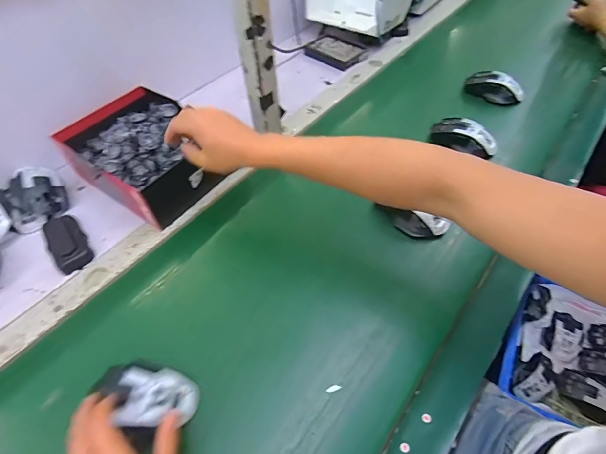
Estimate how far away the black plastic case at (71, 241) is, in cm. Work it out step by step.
Opposite edges: (53, 218), (80, 269)
Real span ≈ 8.8 cm
Span in pixels = √((80 − 53)² + (269 − 218)²) = 58 px
Focal length ≈ 350 px
Distance = focal length × real span ÷ span in pixels = 350 × 8.8 ÷ 58 = 53.1 cm
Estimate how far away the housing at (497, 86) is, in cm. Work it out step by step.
Opposite edges: (468, 77), (522, 99)
Real span ≈ 12.3 cm
Span in pixels = √((522 − 468)² + (99 − 77)²) = 58 px
Distance = focal length × real span ÷ span in pixels = 350 × 12.3 ÷ 58 = 74.2 cm
